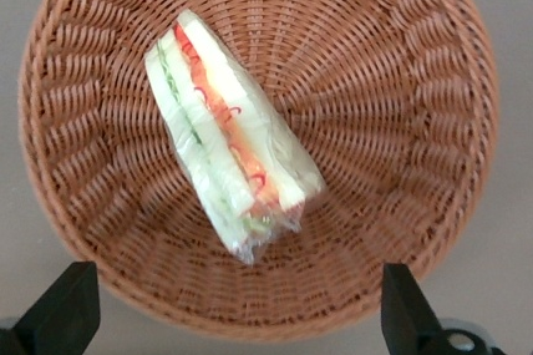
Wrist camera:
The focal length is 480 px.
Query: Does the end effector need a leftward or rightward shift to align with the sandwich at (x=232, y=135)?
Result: left
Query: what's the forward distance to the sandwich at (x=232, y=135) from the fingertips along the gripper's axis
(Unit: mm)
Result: 93 mm
